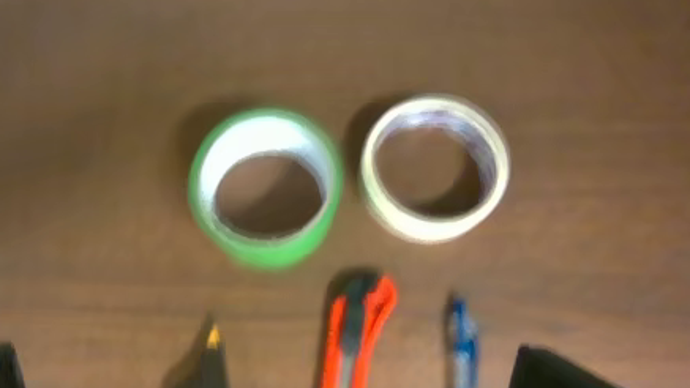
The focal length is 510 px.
Which side of the green roll near (261, 131) is the inner side, facing the white roll near (439, 111), in the image, right or left?
(1) left
(2) right
2
The arm must reach the green roll near (261, 131), starting from the white roll near (439, 111); which direction across the image is that, right or left?
(1) left
(2) right
1
